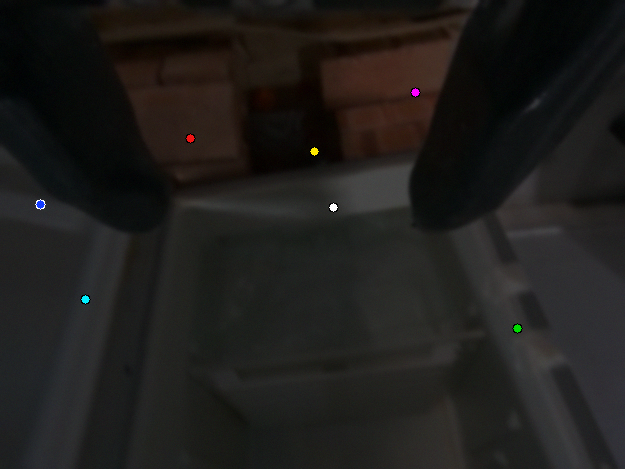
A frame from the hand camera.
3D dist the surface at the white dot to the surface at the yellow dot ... 26.2 cm
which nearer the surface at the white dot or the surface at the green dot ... The surface at the green dot
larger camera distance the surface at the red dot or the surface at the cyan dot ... The surface at the red dot
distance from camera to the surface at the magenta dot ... 67.7 cm
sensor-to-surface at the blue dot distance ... 37.4 cm
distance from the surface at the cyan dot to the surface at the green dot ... 41.6 cm
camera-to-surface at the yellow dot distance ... 84.3 cm
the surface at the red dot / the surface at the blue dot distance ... 23.7 cm
